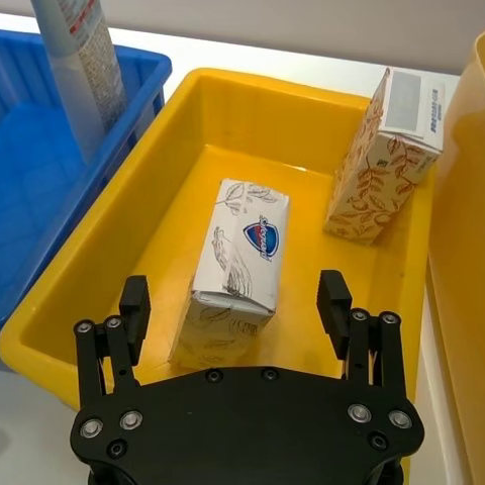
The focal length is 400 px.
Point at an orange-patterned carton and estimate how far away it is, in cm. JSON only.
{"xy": [387, 156], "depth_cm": 20.9}
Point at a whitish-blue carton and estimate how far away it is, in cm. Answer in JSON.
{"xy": [241, 258], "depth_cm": 15.3}
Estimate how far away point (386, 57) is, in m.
0.389
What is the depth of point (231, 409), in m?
0.107
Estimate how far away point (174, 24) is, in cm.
41.5
